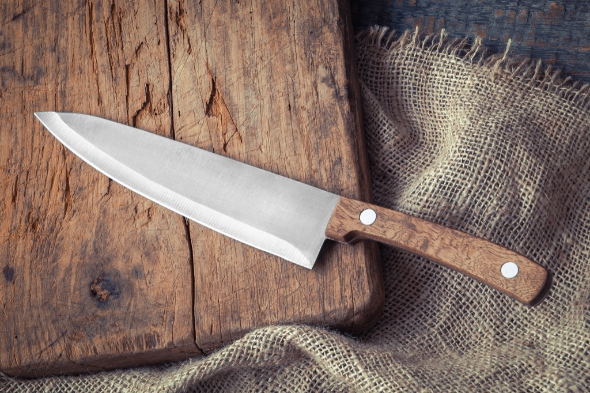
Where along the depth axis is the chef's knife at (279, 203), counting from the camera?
about 46.1 cm
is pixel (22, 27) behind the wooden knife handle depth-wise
yes
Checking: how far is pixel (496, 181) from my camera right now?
about 48.4 cm
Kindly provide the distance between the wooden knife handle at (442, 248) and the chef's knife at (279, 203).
about 9.7 cm
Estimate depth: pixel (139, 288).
about 48.1 cm
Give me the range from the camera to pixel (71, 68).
about 52.7 cm
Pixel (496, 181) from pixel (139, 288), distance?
about 22.7 cm
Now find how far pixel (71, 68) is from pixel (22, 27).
about 5.2 cm
